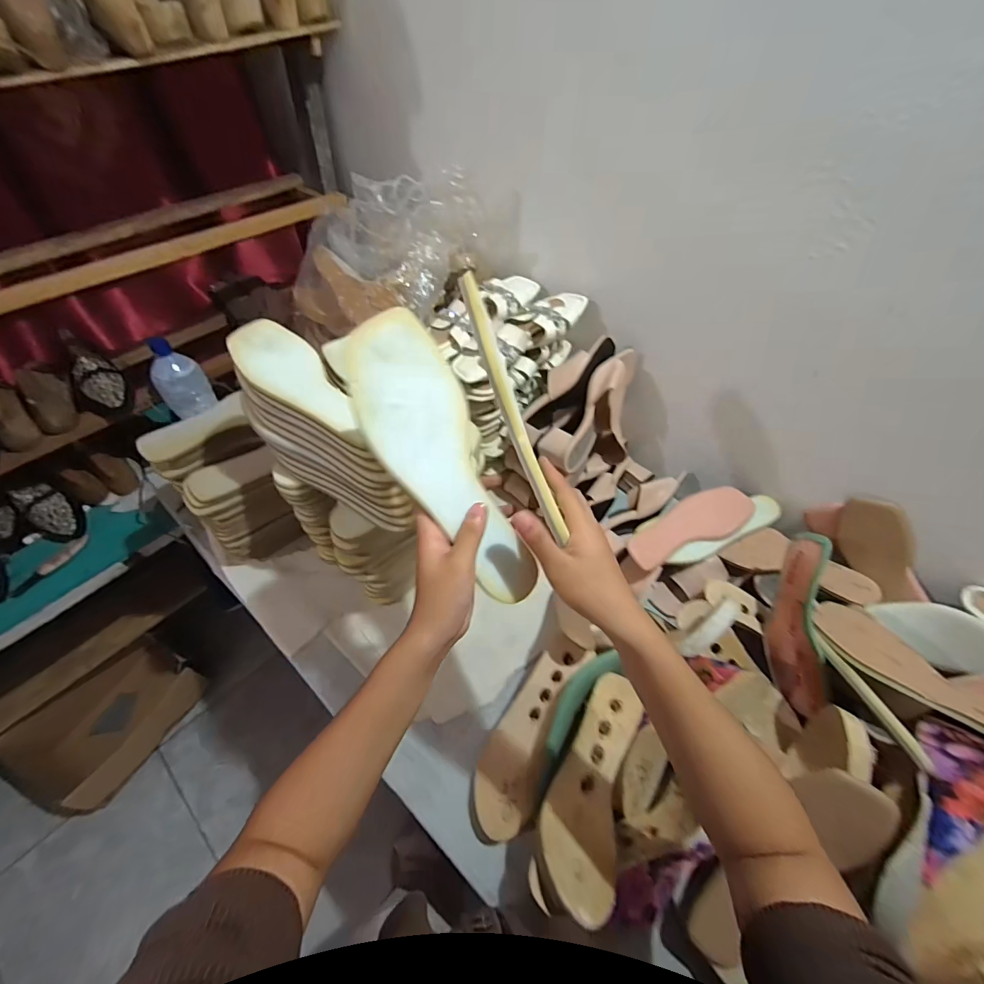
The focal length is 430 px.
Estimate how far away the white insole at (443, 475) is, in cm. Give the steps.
Endpoints: (367, 319), (510, 604)
True size ≈ 25.5 cm
Apparent size = √((510 - 367)² + (604 - 319)²) = 319 px
Distance = focal length × true size / apparent size = 430 × 25.5 / 319 = 34.4 cm
